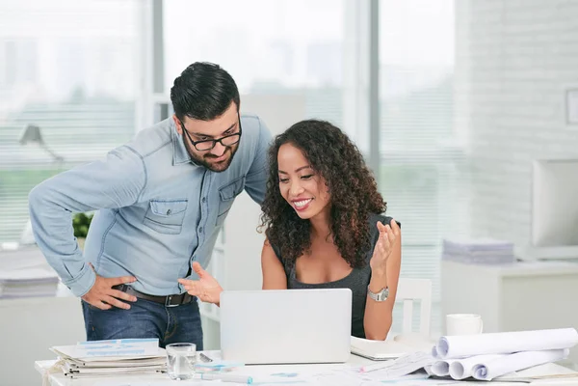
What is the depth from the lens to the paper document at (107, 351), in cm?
358.5
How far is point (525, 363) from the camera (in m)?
3.35
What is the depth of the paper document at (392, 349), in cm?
380.2
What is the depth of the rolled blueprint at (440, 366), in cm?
335.6
